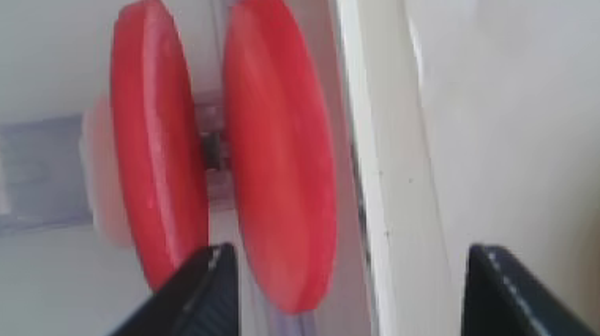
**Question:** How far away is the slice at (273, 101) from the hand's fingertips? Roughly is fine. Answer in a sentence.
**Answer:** The gap from the gripper tips to the slice at (273, 101) is around 6 centimetres.

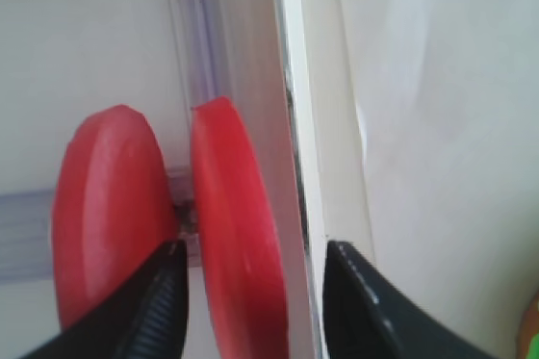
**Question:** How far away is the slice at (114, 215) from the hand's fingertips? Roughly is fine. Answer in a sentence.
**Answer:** The gap from the gripper tips to the slice at (114, 215) is around 4 centimetres.

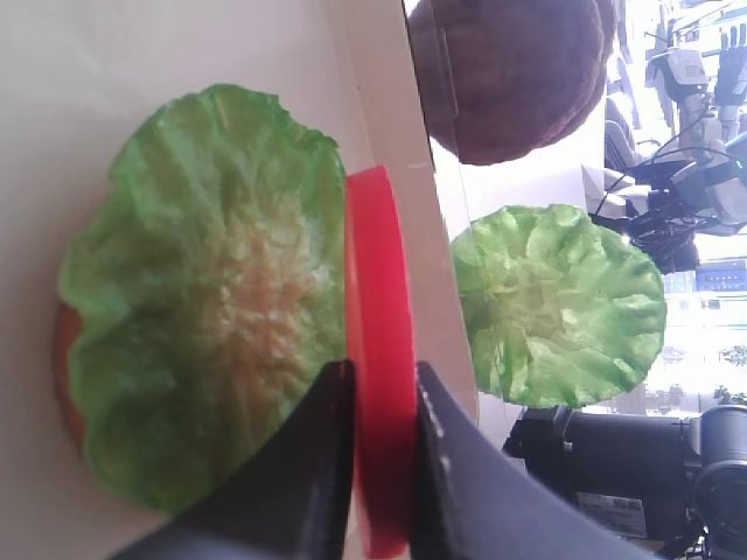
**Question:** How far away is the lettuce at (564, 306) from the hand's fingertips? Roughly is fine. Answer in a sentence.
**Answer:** The gap from the gripper tips to the lettuce at (564, 306) is around 20 centimetres.

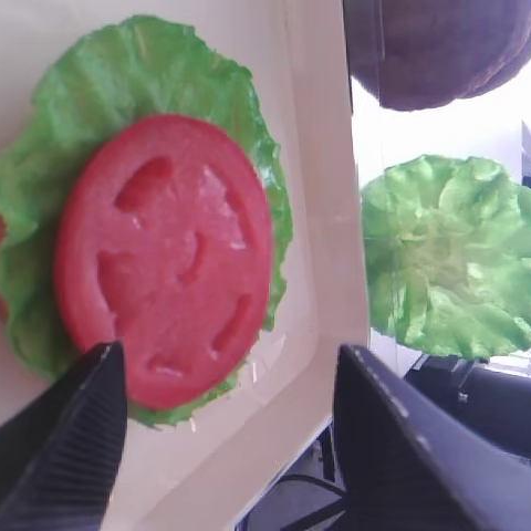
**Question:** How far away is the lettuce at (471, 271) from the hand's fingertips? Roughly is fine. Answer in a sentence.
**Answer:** The gap from the gripper tips to the lettuce at (471, 271) is around 21 centimetres.

